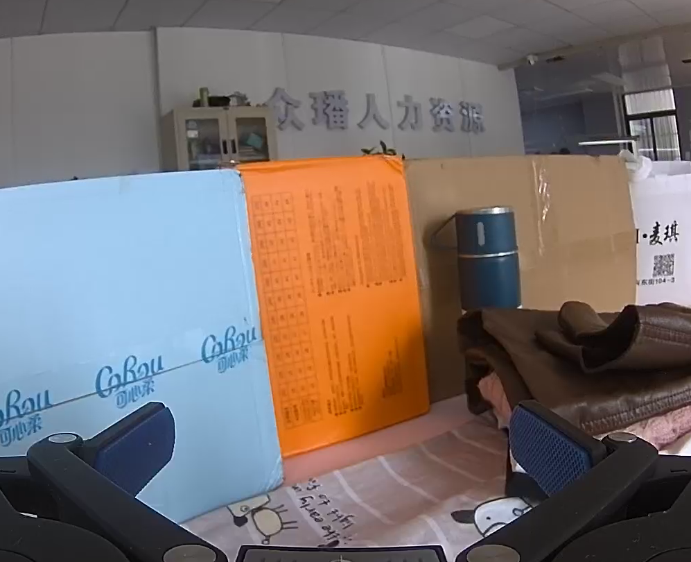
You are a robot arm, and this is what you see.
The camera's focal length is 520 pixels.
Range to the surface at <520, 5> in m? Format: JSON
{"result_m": 3.88}
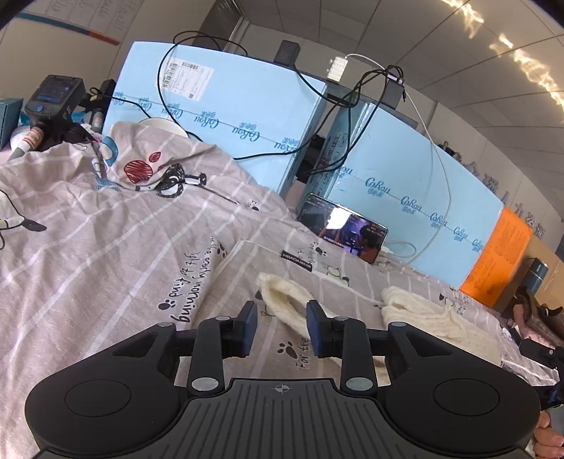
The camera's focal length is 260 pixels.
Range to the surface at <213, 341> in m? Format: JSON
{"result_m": 0.08}
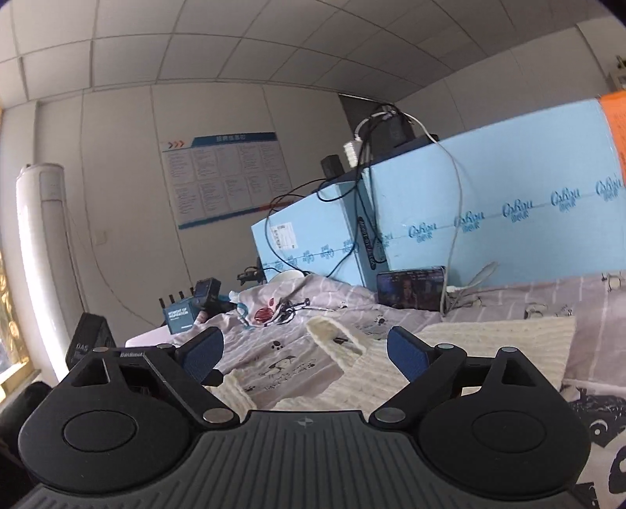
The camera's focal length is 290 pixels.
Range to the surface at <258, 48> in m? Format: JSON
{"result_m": 2.04}
